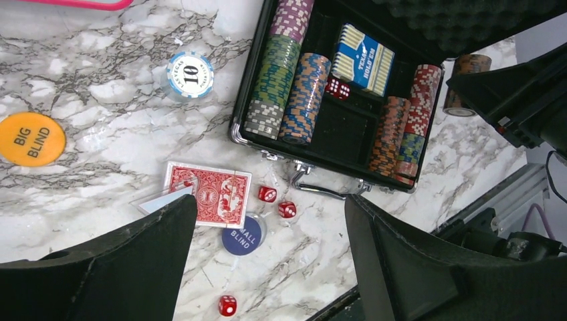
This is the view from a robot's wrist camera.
the orange button at [32, 135] forward distance from tips along the gripper's pointing direction: 104 millimetres
left/right shift for the orange button at [32, 135]: 219 millimetres to the left
